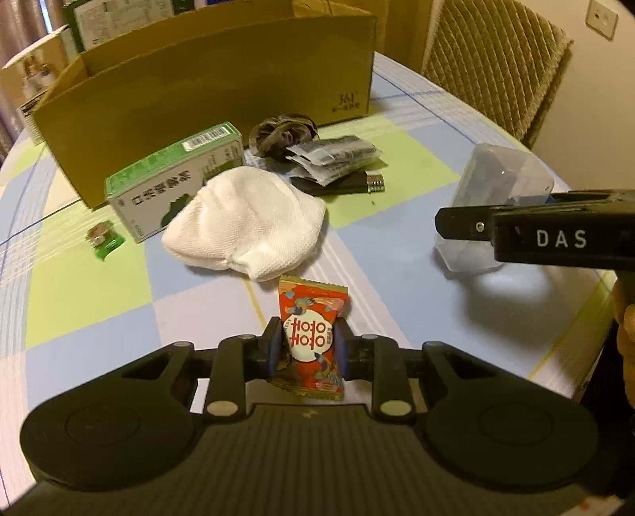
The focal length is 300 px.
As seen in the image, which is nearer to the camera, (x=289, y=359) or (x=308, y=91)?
(x=289, y=359)

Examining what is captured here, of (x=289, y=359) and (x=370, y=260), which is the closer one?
(x=289, y=359)

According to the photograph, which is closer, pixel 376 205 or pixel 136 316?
pixel 136 316

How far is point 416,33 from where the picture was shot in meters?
0.764

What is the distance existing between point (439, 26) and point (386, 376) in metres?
1.006

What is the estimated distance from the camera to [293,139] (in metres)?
0.244

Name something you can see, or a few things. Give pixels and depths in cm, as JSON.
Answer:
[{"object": "small green wrapped sweet", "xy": [104, 237], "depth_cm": 21.3}, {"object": "quilted chair", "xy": [496, 60], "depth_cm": 56.1}, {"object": "white cloth", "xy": [246, 226], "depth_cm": 18.4}, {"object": "open cardboard box", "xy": [222, 91], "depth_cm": 22.8}, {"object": "red candy packet", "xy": [312, 337], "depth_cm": 14.4}, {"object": "green-and-white carton", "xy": [171, 183], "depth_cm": 20.6}]

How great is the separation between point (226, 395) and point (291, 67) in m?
0.269

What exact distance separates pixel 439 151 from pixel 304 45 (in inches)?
7.09

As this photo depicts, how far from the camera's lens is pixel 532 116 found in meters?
0.538

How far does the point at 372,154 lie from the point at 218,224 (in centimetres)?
15.3

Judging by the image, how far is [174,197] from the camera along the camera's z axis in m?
0.217

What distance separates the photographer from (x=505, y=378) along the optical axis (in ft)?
0.205

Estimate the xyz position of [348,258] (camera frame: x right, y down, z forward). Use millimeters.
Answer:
(28, 5, 211)

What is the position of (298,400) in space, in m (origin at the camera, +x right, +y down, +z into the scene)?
(-0.006, 0.081, 0.147)

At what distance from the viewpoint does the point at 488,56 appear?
1.899 ft

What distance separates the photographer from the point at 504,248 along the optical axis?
0.100 metres

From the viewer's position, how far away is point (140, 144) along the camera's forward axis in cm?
22.6
